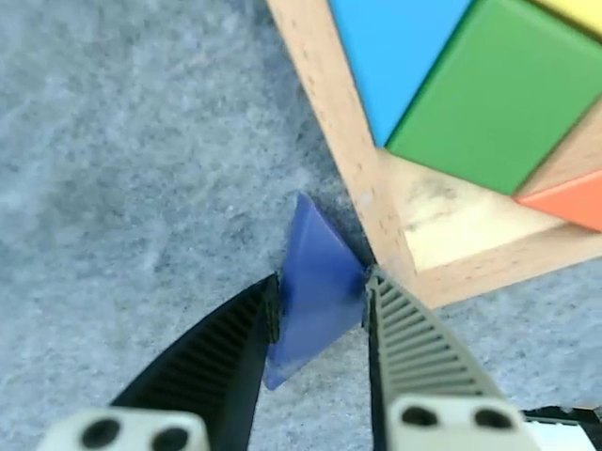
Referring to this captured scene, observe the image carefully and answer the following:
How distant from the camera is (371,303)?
11.0 centimetres

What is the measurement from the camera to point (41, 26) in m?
0.068

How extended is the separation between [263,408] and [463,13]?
14.8 centimetres

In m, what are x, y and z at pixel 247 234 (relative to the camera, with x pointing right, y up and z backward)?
(-0.013, -0.002, -0.104)

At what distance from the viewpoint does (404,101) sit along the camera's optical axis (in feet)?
0.260

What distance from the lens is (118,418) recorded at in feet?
0.240

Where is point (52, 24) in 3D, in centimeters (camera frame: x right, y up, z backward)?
(-4.0, 3.3, -6.8)

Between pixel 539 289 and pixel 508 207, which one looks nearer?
pixel 508 207

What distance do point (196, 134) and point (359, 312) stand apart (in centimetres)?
7.0

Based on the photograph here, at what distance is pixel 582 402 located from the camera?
211 millimetres

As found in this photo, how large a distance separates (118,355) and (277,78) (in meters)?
0.096

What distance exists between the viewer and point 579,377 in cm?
19.1

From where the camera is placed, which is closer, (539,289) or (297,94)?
(297,94)

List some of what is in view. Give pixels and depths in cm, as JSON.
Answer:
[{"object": "square wooden tray", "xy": [342, 142], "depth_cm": 8.5}]

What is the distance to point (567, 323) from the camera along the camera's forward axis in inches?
6.19

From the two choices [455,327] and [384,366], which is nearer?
[384,366]

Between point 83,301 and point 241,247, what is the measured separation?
4.4 cm

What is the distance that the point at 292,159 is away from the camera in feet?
0.302
